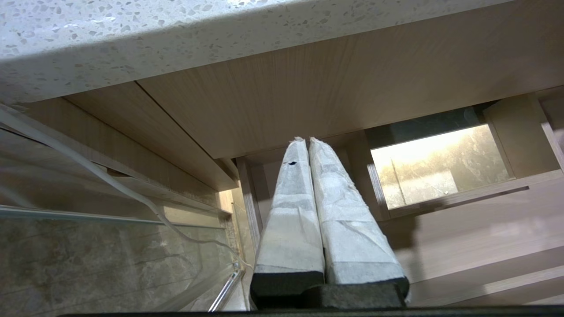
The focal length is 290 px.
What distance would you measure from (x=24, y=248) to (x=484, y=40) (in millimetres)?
1112

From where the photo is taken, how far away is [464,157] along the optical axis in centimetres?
74.6

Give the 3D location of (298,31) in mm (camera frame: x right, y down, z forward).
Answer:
(10, -81, 174)

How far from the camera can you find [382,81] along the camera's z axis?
307 millimetres

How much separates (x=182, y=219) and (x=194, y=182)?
2.66 inches

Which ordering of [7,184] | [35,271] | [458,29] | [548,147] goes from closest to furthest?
[7,184], [458,29], [548,147], [35,271]

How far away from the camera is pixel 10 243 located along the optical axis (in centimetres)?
78.9

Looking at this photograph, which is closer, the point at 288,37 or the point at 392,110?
the point at 288,37

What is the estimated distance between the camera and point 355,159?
2.002 feet

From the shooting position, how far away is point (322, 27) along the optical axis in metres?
0.177

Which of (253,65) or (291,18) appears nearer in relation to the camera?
(291,18)

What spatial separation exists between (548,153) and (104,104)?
76.1 cm

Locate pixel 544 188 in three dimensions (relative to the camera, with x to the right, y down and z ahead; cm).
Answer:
(64.4, 6.5, 68.5)

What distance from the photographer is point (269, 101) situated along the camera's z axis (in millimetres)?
290

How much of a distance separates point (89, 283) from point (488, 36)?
991mm

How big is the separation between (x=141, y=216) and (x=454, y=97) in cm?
48.2

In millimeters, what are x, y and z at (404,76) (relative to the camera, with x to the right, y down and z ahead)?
(136, -95, 311)

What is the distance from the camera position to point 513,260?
62.5cm

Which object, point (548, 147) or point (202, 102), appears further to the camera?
point (548, 147)

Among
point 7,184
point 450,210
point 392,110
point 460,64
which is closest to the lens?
point 7,184

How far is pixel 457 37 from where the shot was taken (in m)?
0.249

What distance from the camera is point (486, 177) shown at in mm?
719

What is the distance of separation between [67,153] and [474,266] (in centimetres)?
77.1
